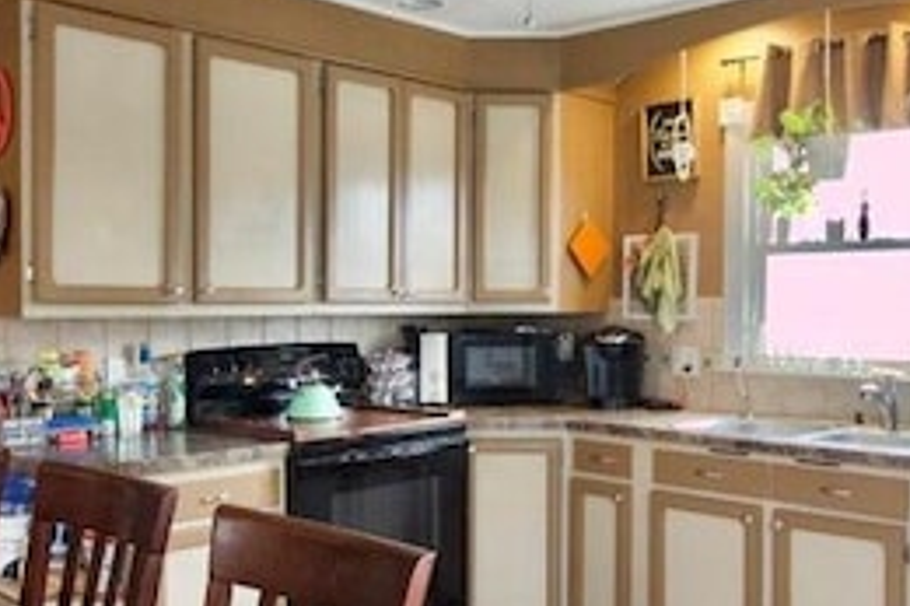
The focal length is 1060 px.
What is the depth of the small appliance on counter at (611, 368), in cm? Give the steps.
Opposite edges: (614, 326), (614, 409)
Real size ≈ 33.3 cm
Size in the image = 409 - 326 = 83 px
Depth = focal length * real size / size in the image = 1060 * 33.3 / 83 = 425.3 cm
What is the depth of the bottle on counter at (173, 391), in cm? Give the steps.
Opposite edges: (171, 355), (171, 429)
Real size ≈ 25.2 cm
Size in the image = 429 - 355 = 74 px
Depth = focal length * real size / size in the image = 1060 * 25.2 / 74 = 361.0 cm
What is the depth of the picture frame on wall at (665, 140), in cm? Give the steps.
Opposite edges: (666, 100), (670, 182)
Real size ≈ 33.1 cm
Size in the image = sqrt((670 - 666)^2 + (182 - 100)^2) = 82 px
Depth = focal length * real size / size in the image = 1060 * 33.1 / 82 = 427.9 cm
